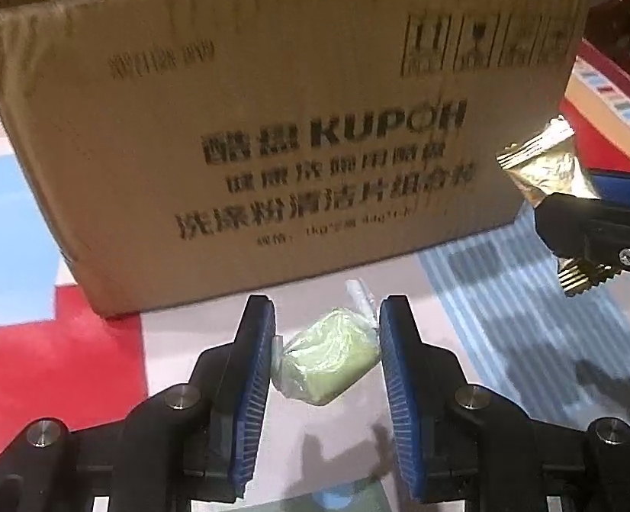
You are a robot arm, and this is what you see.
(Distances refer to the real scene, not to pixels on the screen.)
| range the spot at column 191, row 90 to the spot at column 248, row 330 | 76 millimeters |
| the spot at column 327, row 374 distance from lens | 114 millimeters |
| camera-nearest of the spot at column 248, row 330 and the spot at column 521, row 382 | The spot at column 248, row 330 |
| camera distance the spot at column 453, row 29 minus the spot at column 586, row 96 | -212 millimeters |
